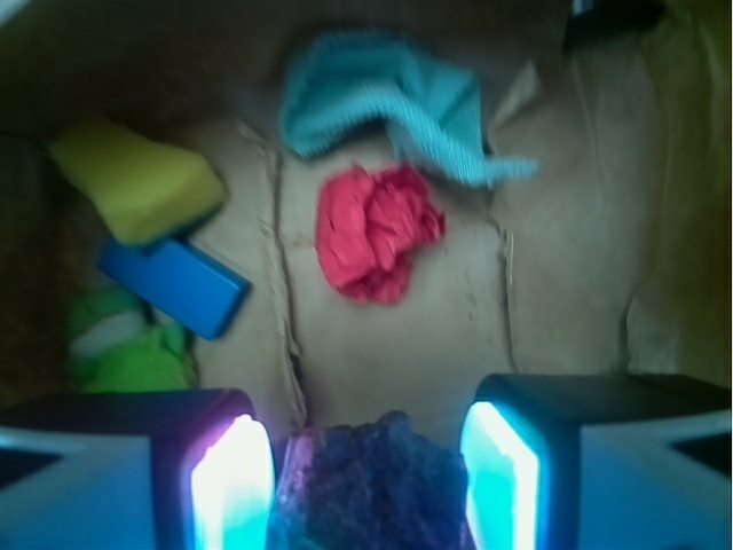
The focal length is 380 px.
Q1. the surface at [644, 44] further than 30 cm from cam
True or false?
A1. false

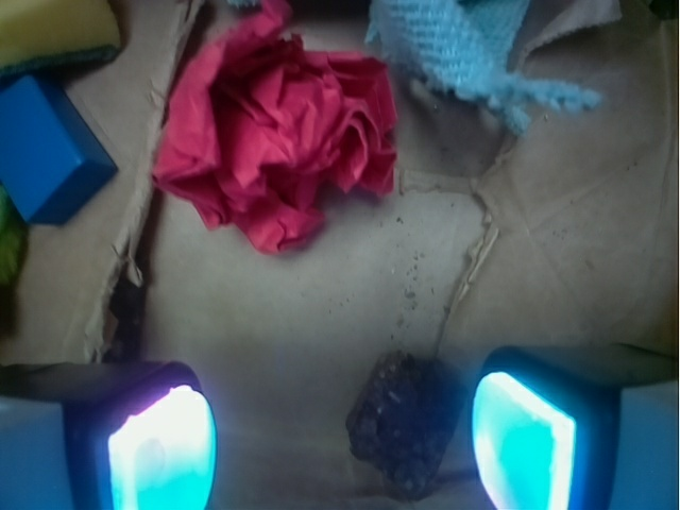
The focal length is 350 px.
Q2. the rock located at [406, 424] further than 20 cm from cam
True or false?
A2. false

